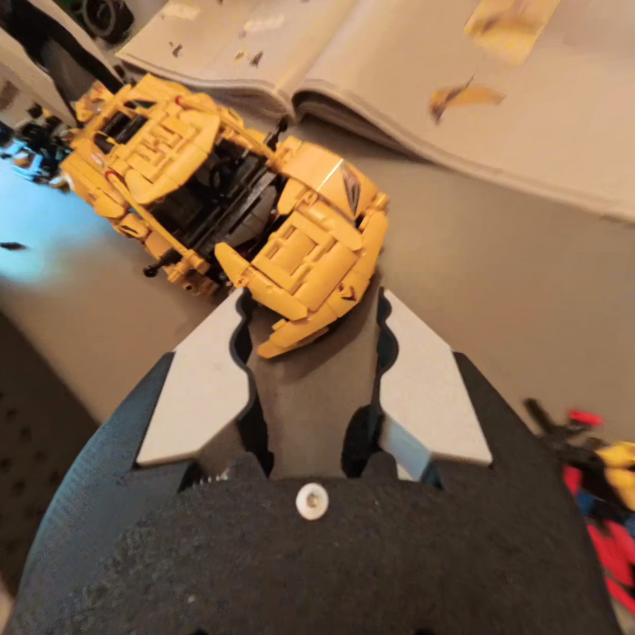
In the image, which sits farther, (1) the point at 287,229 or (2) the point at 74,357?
(2) the point at 74,357

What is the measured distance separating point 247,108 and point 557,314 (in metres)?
0.296

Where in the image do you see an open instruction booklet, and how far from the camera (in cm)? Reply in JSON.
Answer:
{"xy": [446, 86], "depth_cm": 19.4}

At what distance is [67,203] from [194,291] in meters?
0.218

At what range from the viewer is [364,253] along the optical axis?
0.495 ft

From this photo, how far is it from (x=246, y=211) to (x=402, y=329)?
0.396 feet

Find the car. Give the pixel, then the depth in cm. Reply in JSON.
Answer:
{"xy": [240, 206], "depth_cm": 16.6}

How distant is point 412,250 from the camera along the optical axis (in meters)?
0.177

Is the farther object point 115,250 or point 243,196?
point 115,250

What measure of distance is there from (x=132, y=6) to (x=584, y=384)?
2.016 ft

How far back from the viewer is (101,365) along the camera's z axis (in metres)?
0.209

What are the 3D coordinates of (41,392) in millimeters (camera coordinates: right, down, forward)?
(-203, 55, 196)

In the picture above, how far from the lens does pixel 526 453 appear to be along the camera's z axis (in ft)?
0.200

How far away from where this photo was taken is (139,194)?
15.1cm

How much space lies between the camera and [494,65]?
0.637ft

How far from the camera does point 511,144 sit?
0.179 m

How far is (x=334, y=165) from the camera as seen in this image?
0.154m

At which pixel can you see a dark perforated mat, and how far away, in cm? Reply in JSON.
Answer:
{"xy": [34, 395], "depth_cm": 19.4}

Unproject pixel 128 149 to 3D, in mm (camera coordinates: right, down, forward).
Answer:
(-116, -103, 164)

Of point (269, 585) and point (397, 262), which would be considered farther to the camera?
point (397, 262)
